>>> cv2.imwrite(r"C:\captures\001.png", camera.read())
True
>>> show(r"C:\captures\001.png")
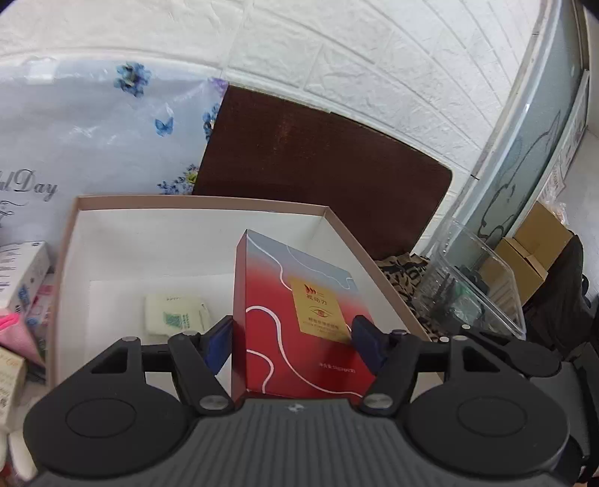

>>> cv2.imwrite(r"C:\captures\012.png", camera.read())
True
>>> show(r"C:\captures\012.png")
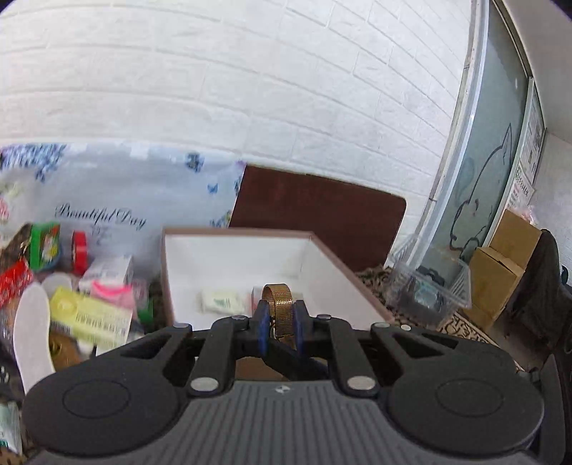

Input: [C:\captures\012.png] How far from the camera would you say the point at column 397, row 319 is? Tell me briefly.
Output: 552 millimetres from the camera.
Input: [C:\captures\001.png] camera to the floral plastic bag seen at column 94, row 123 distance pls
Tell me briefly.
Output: I'd say 180 millimetres.
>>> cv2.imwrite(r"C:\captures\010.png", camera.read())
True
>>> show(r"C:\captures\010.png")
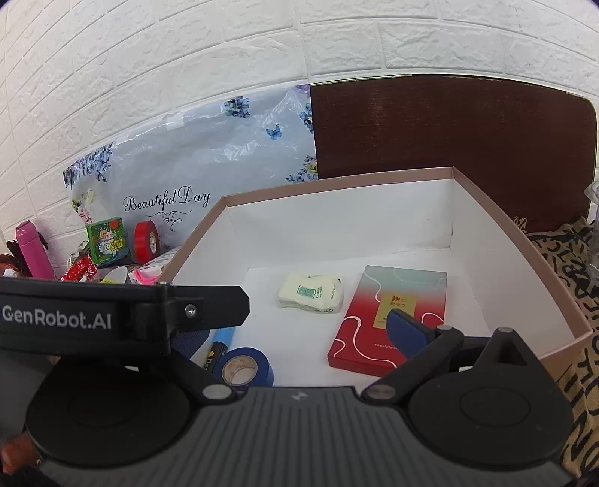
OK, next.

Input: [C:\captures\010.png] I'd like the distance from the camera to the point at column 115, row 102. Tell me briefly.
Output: 330 millimetres, roughly.
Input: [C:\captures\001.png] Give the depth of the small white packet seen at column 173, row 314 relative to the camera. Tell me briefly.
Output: Approximately 274 millimetres.
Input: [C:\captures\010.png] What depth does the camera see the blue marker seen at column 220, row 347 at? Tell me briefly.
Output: The camera is 270 millimetres from the blue marker seen at column 220, row 347.
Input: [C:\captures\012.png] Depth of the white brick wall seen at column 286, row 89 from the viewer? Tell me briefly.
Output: The depth is 437 millimetres.
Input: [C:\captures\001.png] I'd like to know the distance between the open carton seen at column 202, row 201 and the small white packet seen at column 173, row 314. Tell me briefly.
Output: Looks like 124 millimetres.
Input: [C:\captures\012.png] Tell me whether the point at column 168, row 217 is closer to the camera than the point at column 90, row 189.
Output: No
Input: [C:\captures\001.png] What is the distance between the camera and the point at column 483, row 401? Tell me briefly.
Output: It's about 51 millimetres away.
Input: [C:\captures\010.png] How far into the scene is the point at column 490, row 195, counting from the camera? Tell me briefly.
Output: Looks like 321 millimetres.
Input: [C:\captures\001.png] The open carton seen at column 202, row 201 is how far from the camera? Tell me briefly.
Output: It's 272 millimetres away.
